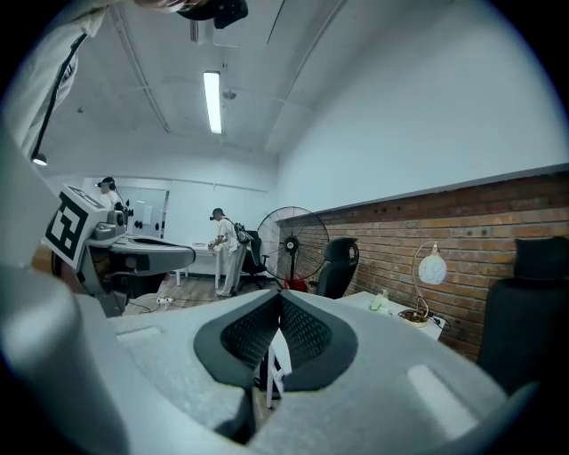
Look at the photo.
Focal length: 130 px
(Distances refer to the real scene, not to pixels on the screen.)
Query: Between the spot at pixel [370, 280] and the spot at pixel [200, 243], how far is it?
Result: 9.7 feet
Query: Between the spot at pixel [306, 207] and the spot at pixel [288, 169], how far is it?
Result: 3.7 feet
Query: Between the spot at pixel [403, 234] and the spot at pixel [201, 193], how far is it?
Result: 11.1 feet
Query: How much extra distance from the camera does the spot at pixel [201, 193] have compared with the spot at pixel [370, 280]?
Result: 5.9 feet
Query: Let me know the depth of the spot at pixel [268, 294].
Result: 0.3 feet
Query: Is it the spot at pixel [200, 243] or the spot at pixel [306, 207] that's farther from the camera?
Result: the spot at pixel [200, 243]
